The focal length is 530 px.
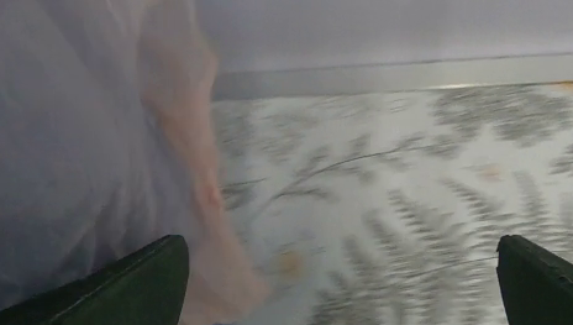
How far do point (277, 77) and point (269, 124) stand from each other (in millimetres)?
36

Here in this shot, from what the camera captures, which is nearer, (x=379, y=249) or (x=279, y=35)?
(x=379, y=249)

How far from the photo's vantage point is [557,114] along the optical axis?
0.967 feet

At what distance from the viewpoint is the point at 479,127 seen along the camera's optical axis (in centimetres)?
30.2

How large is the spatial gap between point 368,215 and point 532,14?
155 millimetres

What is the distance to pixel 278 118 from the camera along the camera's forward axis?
33.4 centimetres

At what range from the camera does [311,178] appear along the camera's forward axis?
1.017 feet

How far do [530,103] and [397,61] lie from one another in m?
0.088

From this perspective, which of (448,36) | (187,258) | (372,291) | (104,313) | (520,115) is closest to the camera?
(104,313)

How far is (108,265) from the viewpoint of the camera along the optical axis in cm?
12.5

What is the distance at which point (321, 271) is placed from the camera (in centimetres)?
28.4

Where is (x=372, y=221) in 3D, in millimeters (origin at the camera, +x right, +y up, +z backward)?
(48, -33, -290)

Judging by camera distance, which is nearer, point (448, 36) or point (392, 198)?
point (392, 198)

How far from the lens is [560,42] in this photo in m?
0.316

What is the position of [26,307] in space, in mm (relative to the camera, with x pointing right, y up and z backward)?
(-45, -26, -99)

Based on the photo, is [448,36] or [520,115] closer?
[520,115]

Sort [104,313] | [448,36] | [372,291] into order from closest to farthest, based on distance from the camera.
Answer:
[104,313] → [372,291] → [448,36]

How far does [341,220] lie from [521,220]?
0.098 meters

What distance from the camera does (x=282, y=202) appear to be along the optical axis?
0.308m

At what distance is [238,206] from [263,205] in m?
0.014

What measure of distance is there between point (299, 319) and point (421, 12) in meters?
0.189

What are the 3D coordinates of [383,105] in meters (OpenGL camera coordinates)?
(0.060, 0.035, -0.322)

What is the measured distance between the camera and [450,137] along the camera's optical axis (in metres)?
0.303
